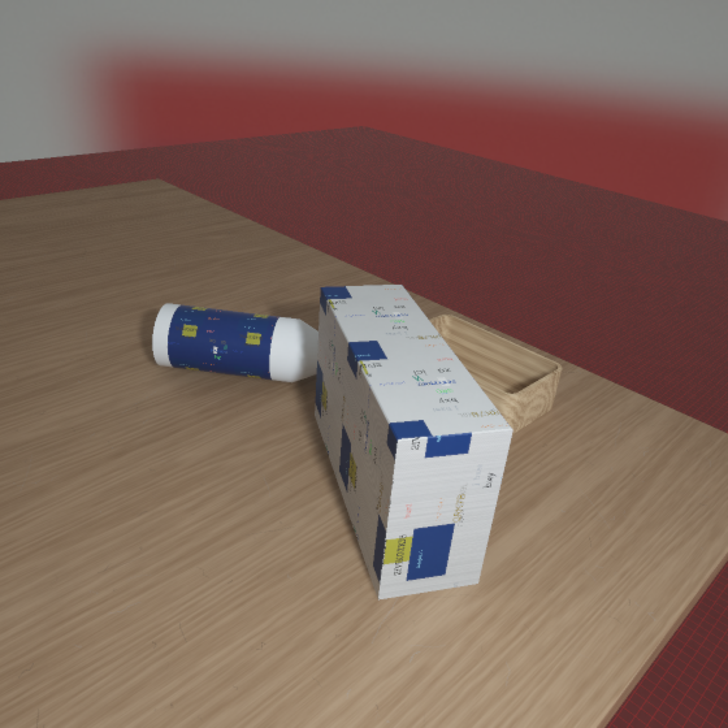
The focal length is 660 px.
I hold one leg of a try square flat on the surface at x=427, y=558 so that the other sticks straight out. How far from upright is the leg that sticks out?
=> approx. 90°
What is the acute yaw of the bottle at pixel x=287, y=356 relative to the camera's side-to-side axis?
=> approx. 7°
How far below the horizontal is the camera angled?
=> approx. 30°
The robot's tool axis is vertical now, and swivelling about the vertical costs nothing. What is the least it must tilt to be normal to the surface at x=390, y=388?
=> approx. 0°
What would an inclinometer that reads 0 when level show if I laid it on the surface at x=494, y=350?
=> approx. 90°
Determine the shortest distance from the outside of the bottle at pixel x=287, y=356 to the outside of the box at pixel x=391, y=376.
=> approx. 0.035 m
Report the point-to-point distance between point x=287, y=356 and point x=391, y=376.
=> approx. 0.219 m
